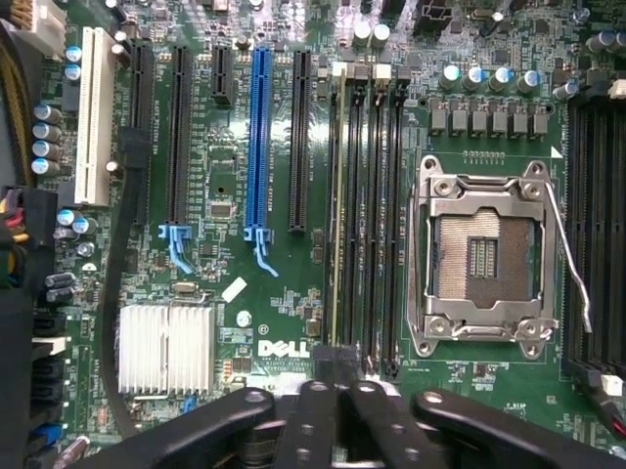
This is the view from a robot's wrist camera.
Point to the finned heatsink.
(164, 348)
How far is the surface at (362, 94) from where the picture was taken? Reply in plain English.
Judging by eye, the surface at (362, 94) is 0.187 metres from the camera.
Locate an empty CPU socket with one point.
(484, 256)
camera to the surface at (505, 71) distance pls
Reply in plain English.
The camera sees the surface at (505, 71) at a depth of 0.192 metres.
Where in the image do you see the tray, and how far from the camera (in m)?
No tray in view, so I can't say.
